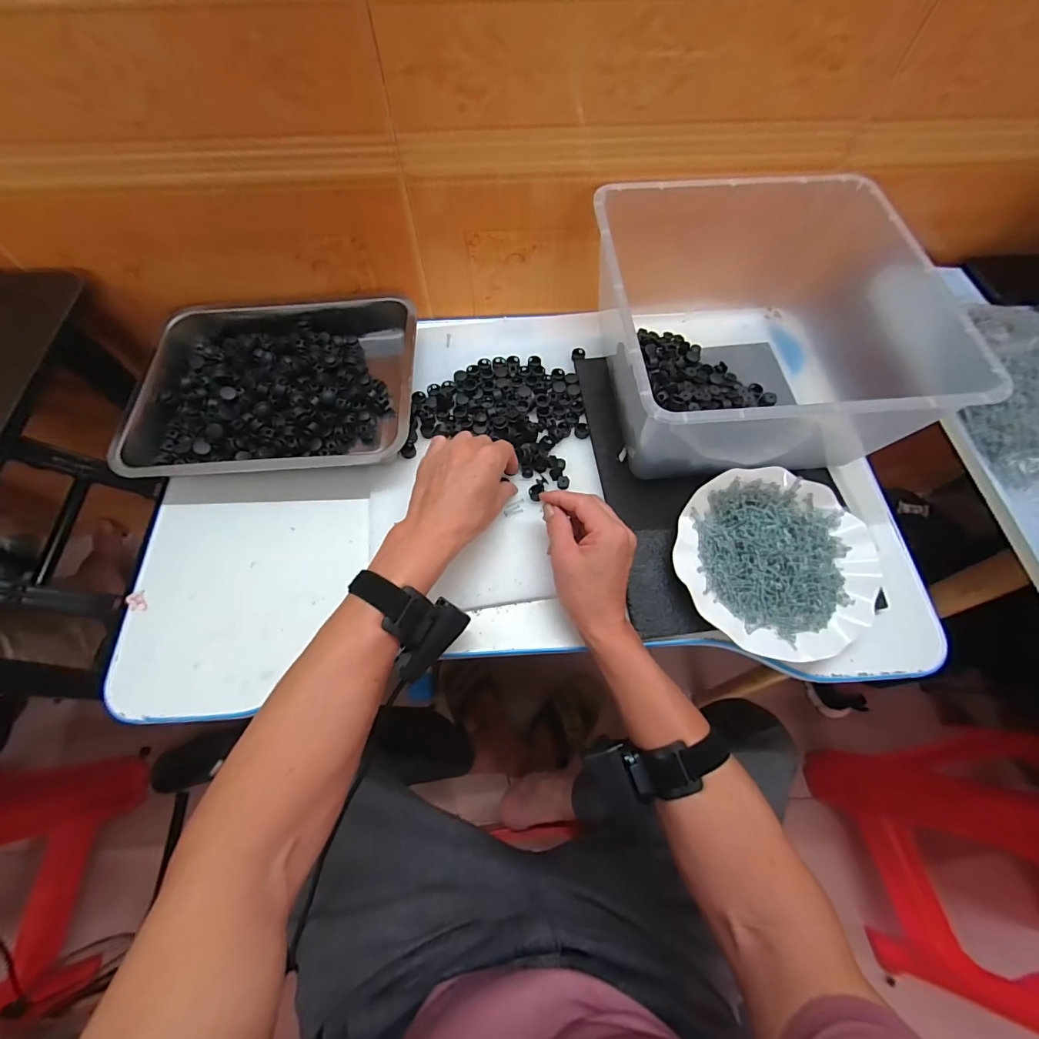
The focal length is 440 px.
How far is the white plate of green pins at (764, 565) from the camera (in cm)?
42.7
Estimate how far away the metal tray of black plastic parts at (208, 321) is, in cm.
51.3
